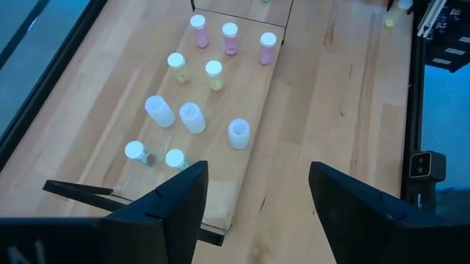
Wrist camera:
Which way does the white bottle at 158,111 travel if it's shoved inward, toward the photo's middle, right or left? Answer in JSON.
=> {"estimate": "right"}
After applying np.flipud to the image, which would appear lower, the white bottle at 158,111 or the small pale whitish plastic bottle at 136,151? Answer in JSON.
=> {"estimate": "the white bottle"}
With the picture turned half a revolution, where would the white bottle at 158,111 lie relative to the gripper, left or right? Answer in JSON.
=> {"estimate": "right"}
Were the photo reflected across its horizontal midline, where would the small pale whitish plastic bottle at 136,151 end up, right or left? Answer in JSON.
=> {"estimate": "left"}
